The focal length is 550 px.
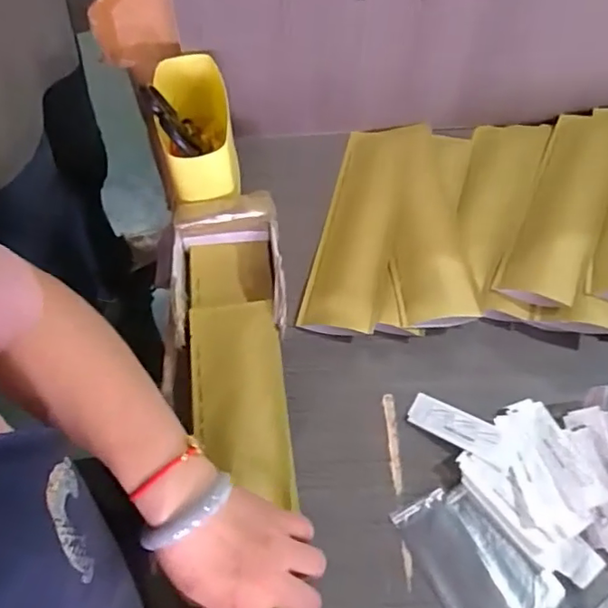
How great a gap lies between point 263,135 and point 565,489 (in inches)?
19.54

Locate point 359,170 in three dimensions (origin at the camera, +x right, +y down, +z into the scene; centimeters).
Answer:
(6.5, -15.5, 63.5)

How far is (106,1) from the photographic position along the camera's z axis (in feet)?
1.704

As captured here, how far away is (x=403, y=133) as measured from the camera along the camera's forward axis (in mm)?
668

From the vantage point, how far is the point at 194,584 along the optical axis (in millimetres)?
360

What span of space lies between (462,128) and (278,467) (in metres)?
0.469

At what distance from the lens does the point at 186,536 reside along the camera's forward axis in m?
0.356

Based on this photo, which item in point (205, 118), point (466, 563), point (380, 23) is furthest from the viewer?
point (205, 118)

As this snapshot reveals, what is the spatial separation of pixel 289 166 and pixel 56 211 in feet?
0.985

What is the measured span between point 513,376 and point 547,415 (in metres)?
0.044

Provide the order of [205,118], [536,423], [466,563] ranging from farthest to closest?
[205,118] → [536,423] → [466,563]

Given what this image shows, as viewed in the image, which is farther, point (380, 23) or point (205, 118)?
point (205, 118)

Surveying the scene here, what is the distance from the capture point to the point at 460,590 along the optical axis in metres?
0.438

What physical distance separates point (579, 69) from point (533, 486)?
0.442m

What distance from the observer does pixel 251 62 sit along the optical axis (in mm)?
600

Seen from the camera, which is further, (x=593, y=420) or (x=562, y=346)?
(x=562, y=346)

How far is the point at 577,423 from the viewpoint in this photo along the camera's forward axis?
19.21 inches

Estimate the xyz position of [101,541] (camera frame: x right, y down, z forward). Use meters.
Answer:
(-0.116, 0.136, 0.324)

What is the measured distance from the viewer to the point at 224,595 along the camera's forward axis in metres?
0.358

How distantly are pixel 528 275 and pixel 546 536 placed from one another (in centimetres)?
22.9

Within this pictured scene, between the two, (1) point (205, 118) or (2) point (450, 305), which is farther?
(1) point (205, 118)

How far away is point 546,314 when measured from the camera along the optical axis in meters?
0.523

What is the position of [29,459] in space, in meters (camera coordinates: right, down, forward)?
(-0.139, 0.078, 0.281)
